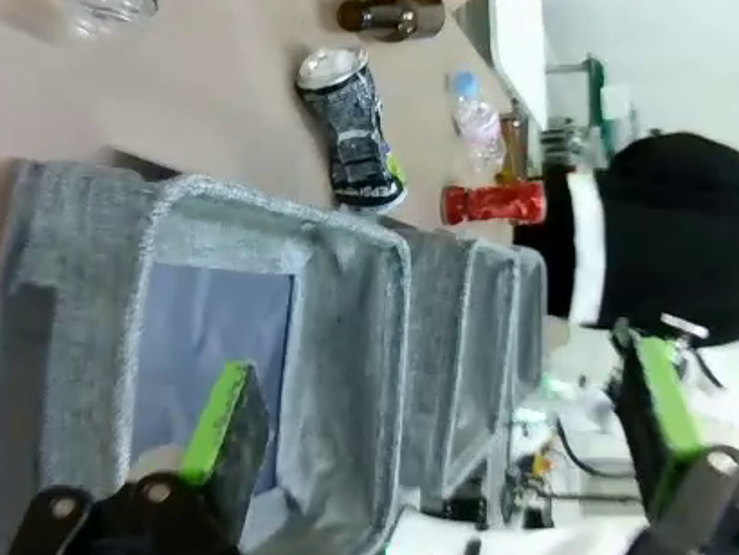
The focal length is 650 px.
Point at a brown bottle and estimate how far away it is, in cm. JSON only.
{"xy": [401, 11], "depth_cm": 55.7}
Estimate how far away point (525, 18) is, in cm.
142.8
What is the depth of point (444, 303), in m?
0.50
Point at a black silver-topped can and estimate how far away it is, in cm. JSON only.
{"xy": [336, 83], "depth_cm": 45.2}
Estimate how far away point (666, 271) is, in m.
1.15
